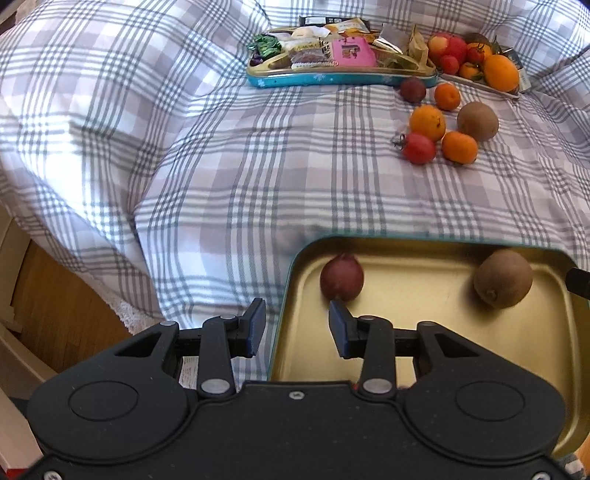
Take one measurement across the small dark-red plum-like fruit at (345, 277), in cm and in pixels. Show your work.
Real size ≈ 3.5 cm
Edges: (320, 276), (363, 279)
Size in pixels = √((363 − 320)² + (279 − 276)²) = 43 px
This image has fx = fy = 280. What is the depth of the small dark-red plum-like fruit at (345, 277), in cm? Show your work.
Depth = focal length × real size ÷ size in pixels = 280 × 3.5 ÷ 43 = 22.8 cm
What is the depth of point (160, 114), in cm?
32.7
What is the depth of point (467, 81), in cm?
34.9
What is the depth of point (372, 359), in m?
0.073
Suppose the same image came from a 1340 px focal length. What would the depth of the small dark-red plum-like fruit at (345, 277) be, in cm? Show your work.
Depth = focal length × real size ÷ size in pixels = 1340 × 3.5 ÷ 43 = 109.1 cm
